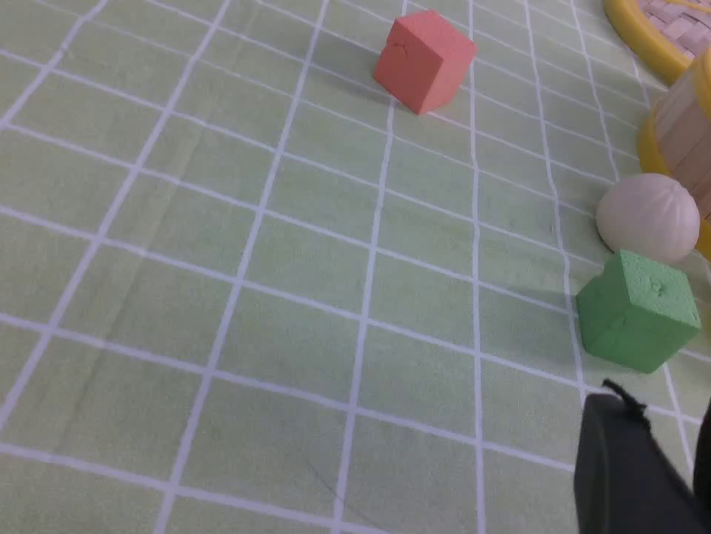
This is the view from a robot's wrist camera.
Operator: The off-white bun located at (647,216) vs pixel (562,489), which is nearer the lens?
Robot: I'd say pixel (562,489).
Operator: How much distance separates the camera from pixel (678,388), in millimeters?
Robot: I'd say 283 millimeters.
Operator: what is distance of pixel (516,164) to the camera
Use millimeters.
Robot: 356 millimeters.
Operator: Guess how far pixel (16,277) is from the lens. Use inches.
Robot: Maybe 8 inches.
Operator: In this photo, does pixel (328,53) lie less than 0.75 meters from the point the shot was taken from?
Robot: yes
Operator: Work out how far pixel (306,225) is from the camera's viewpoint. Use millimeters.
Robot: 269 millimeters from the camera.
